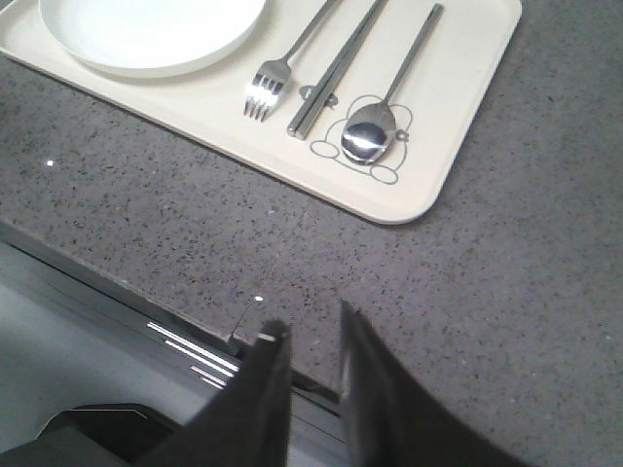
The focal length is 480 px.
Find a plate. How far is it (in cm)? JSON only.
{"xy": [127, 38], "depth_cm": 38.8}
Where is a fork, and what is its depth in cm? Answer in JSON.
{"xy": [274, 73], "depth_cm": 36.2}
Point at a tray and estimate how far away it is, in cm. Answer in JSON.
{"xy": [198, 104], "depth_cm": 36.2}
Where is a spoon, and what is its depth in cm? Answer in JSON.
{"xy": [368, 135], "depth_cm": 34.2}
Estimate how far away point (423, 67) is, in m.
0.39
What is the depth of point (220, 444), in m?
0.07
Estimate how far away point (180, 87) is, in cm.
37.0
